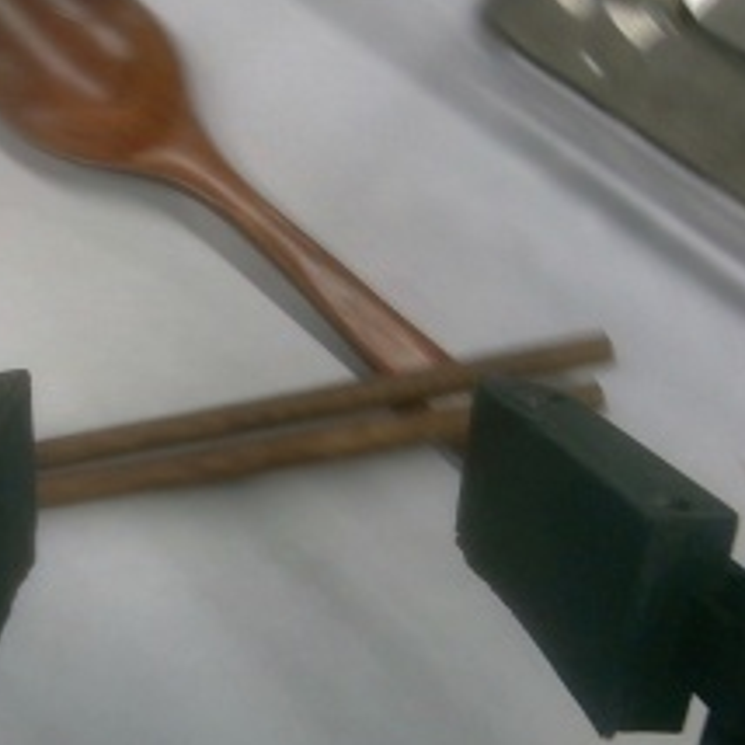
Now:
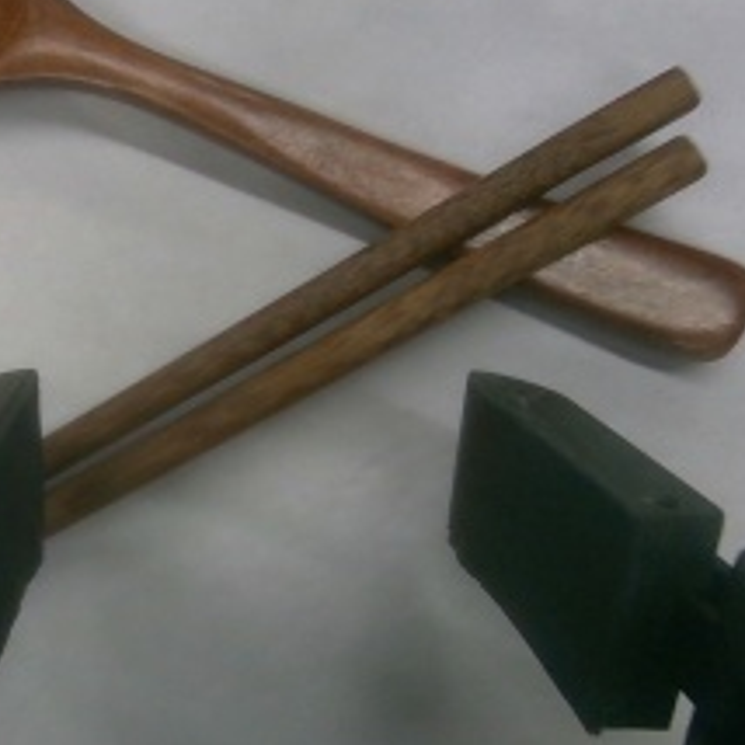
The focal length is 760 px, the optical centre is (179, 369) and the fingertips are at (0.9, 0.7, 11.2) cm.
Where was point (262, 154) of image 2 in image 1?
[306, 289]
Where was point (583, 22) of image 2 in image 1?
[558, 280]
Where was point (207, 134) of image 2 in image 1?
[272, 261]
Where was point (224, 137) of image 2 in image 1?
[283, 267]
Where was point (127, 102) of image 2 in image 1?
[223, 218]
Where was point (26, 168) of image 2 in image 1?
[130, 236]
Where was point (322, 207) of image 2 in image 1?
[333, 340]
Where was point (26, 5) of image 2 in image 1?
[173, 124]
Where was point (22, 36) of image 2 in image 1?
[164, 145]
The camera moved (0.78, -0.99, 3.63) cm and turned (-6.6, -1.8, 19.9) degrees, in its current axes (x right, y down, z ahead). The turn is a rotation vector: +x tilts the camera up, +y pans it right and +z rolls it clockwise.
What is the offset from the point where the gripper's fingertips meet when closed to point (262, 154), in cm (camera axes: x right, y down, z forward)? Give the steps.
In image 1: (306, 289)
Lens distortion: small
Corrected for the turn = (306, 289) rotated by (6.6, 1.8, -19.9) degrees = (282, 156)
Disparity in x = 282 - 262 = 20 px
Pixels from centre = 282 - 179 = 103 px
Depth = (focal length · move right - pixels from centre · move ahead) / disparity = (760 · 0.78 - 103 · 3.63) / 20 = (592.8 - 373.89) / 20 = 218.91 / 20 = 10.9 cm
Right of the camera = (x - centre x) · depth / focal length = (262 - 179) · 10.9 / 760 = 1.2 cm
Down from the camera = (y - centre y) · depth / focal length = (154 - 369) · 10.9 / 760 = -3.1 cm
From the fingertips = (right, down, depth) - fingertips = (1.2, -3.1, 10.9) - (0.9, 0.7, 11.2) = (0.3, -3.8, -0.3) cm
Between the fingers? no
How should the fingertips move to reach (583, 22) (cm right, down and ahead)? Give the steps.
In image 1: (558, 280)
Lens distortion: small
Corrected for the turn = (558, 280) rotated by (6.6, 1.8, -19.9) degrees = (529, 54)
Disparity in x = 529 - 583 = -54 px
Pixels from centre = 529 - 179 = 350 px
Depth = (focal length · move right - pixels from centre · move ahead) / disparity = (760 · 0.78 - 350 · 3.63) / (-54) = (592.8 - 1270.5) / (-54) = -677.7 / (-54) = 12.6 cm
Right of the camera = (x - centre x) · depth / focal length = (583 - 179) · 12.6 / 760 = 6.7 cm
Down from the camera = (y - centre y) · depth / focal length = (22 - 369) · 12.6 / 760 = -5.8 cm
From the fingertips = (right, down, depth) - fingertips = (6.7, -5.8, 12.6) - (0.9, 0.7, 11.2) = (5.8, -6.5, 1.4) cm
Between the fingers? no
